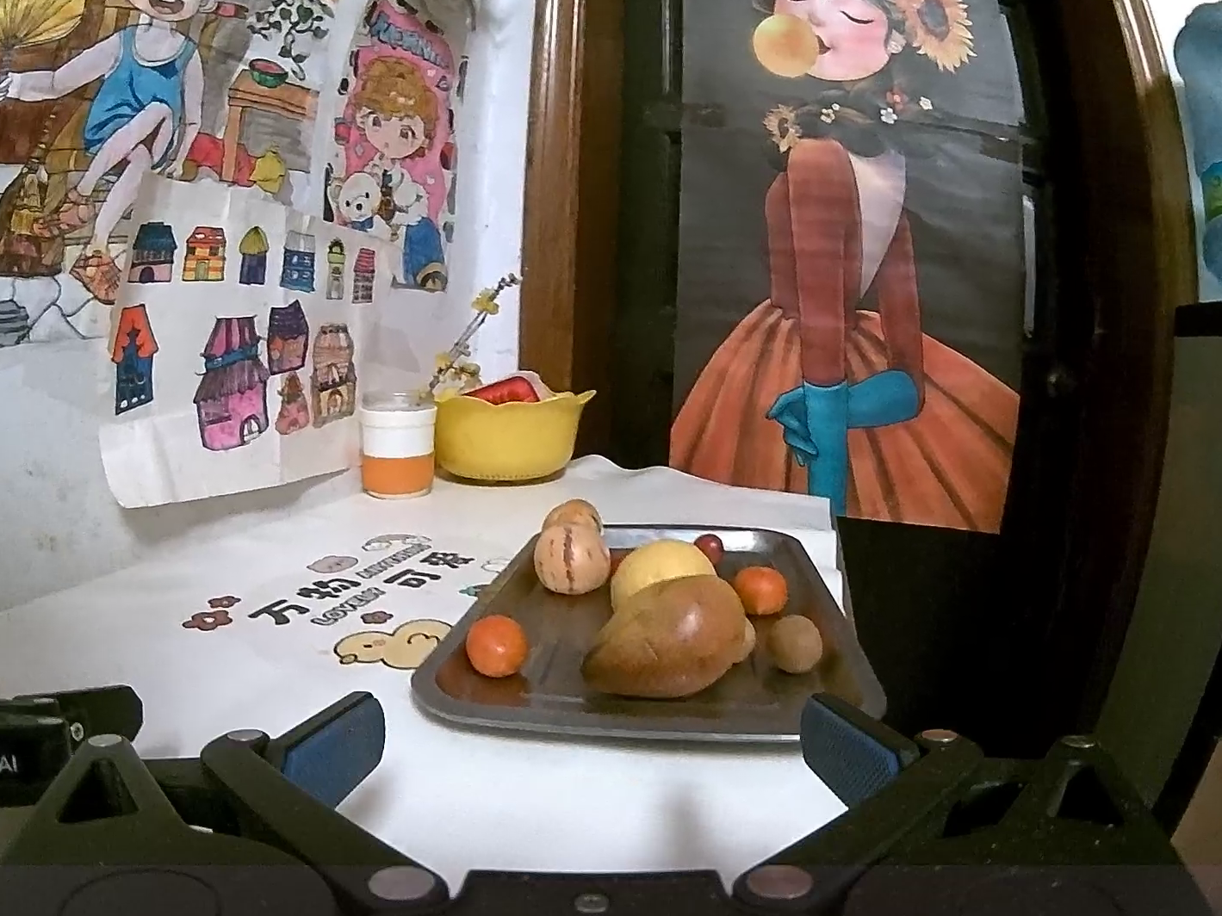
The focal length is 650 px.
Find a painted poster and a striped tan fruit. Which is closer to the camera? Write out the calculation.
Painted poster: pixel (844, 294), depth ≈ 93.4 cm
Striped tan fruit: pixel (570, 559), depth ≈ 40.5 cm
Depths: 40.5 < 93.4
Closer: striped tan fruit
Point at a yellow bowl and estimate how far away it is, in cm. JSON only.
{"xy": [512, 441], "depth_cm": 70.3}
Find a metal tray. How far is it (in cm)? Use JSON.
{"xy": [831, 609], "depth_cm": 34.7}
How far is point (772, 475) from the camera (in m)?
1.05
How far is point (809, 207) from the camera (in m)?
0.91
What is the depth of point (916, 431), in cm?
96.1
